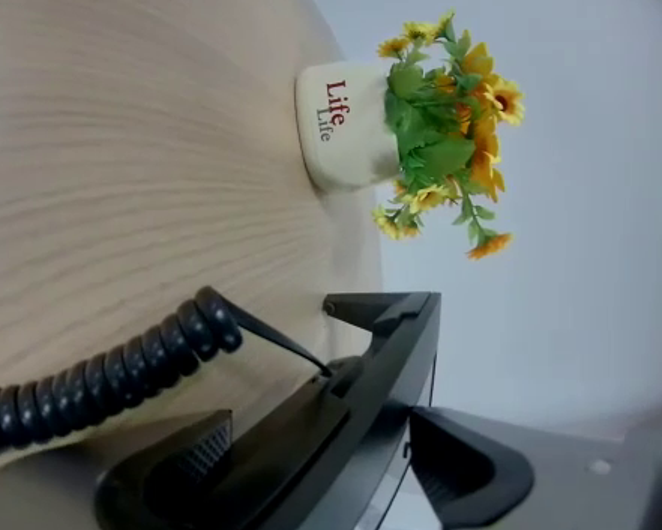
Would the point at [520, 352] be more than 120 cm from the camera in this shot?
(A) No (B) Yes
(A) No
